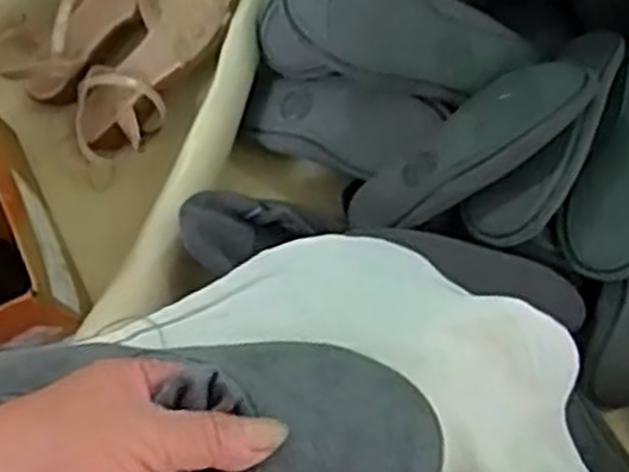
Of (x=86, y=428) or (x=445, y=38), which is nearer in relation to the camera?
(x=86, y=428)

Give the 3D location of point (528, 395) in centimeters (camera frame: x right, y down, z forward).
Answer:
(11.8, 8.8, 47.9)

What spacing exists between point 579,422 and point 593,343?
0.09m

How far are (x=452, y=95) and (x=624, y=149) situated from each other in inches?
6.27

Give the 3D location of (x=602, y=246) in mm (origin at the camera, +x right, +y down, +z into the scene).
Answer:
(248, 9, 749)

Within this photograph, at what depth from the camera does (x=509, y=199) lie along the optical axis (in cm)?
74.6

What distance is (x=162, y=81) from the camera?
878 millimetres

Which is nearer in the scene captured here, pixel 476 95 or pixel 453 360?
pixel 453 360

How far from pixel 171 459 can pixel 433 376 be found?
0.504ft

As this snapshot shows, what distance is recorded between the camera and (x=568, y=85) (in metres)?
0.73

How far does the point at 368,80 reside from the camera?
83.3 cm

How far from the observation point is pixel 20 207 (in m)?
0.78

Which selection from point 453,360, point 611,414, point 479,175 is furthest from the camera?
point 611,414

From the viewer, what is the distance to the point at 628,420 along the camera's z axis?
32.34 inches

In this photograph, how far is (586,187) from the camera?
2.526 ft

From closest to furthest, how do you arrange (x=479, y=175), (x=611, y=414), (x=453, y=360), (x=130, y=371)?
(x=130, y=371), (x=453, y=360), (x=479, y=175), (x=611, y=414)

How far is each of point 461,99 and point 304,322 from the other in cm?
41.5

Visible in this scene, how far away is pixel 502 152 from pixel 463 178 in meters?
0.04

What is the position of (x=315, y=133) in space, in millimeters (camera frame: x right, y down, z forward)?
(1, -98, 839)

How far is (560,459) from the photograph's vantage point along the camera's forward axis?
1.626 ft

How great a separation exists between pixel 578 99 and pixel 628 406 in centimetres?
29.1

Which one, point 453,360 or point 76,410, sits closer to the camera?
point 76,410

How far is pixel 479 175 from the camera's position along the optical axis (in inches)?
28.94
